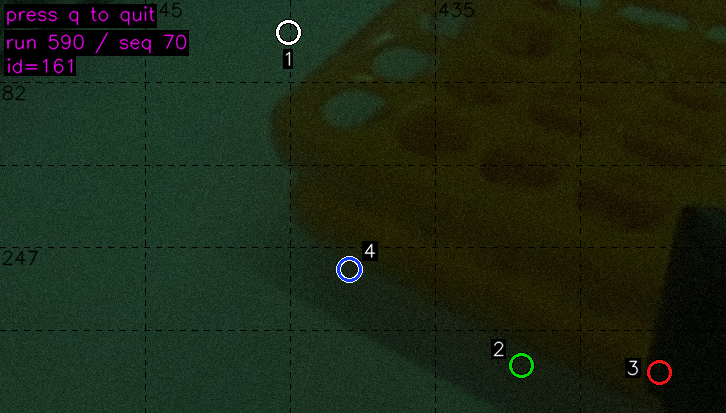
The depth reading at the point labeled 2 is 215mm.
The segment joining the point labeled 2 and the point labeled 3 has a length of 121mm.
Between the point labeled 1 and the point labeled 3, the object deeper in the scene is the point labeled 1.
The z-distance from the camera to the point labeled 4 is 240mm.
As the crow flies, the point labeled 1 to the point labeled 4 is 129mm.
